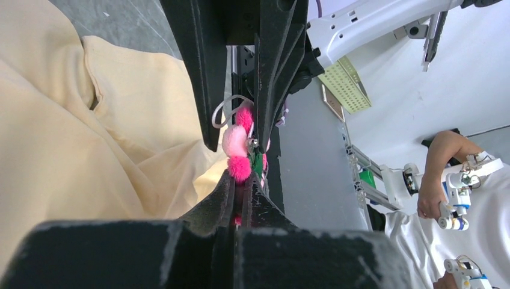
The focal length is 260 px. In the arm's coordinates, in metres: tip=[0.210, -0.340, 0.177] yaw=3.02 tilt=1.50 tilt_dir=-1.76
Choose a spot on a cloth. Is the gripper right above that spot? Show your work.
Cloth: pixel (115, 162)
Spot straight below the gripper: (182, 203)
Error right in the picture ≈ -0.035 m
Error up in the picture ≈ 0.042 m
Picture right, in the arm's axes = (cos(yaw), sin(yaw)) = (cos(3.02), sin(3.02)) = (-0.993, 0.121)
Picture up, in the arm's axes = (-sin(yaw), cos(yaw)) = (-0.121, -0.993)
Move = error right · picture right + error up · picture up = -0.035 · (-0.993, 0.121) + 0.042 · (-0.121, -0.993) = (0.030, -0.046) m
New position = tip + move = (0.210, -0.340) + (0.030, -0.046) = (0.240, -0.386) m
Length of the move = √(0.030² + (-0.046)²) = 0.055 m
Lined up (within 0.02 m)? 0.055 ≥ 0.02, so no
